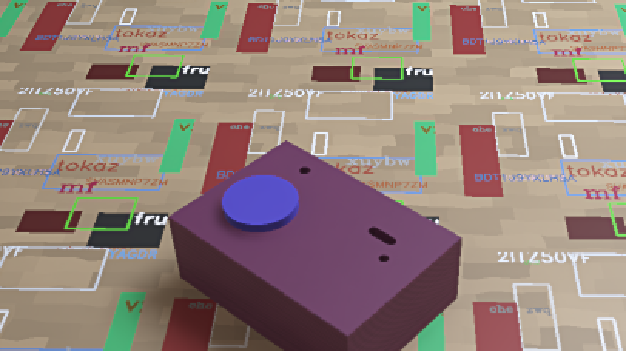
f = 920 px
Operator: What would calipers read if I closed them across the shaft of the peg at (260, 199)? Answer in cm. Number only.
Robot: 4.3
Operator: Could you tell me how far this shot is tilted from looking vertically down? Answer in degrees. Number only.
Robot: 51
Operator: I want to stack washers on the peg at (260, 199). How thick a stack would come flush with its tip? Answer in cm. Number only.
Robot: 0.6
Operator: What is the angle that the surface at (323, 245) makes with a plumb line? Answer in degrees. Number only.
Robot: 90
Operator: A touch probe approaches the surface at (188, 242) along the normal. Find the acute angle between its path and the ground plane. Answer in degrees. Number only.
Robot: 1
